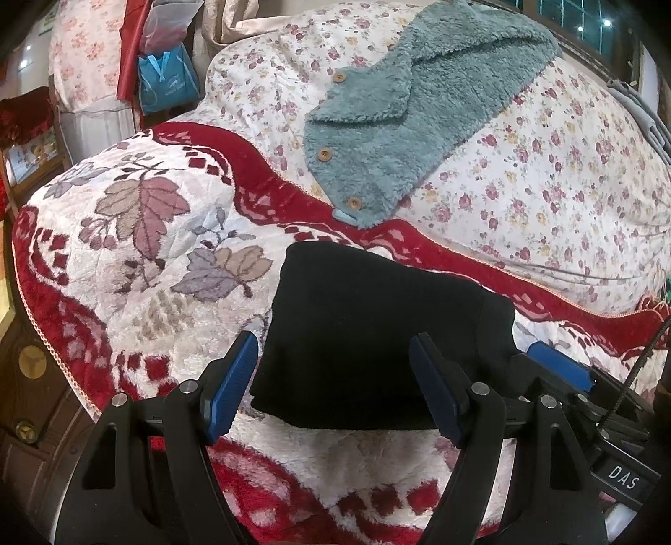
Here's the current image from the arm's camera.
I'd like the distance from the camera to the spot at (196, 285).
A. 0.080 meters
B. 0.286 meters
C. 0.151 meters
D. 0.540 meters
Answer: B. 0.286 meters
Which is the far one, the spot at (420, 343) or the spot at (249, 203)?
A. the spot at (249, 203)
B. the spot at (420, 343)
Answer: A. the spot at (249, 203)
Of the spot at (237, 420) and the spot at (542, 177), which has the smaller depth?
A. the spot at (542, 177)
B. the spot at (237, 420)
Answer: B. the spot at (237, 420)
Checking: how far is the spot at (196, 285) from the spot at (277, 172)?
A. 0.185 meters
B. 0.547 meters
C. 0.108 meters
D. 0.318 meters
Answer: D. 0.318 meters
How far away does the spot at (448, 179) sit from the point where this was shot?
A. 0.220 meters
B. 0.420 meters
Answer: B. 0.420 meters
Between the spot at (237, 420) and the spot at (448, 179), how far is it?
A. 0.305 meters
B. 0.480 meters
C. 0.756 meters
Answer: B. 0.480 meters
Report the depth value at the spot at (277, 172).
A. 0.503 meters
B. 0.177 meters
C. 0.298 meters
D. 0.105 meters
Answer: A. 0.503 meters
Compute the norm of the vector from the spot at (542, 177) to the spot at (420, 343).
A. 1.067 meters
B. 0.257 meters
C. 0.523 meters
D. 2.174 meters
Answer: C. 0.523 meters
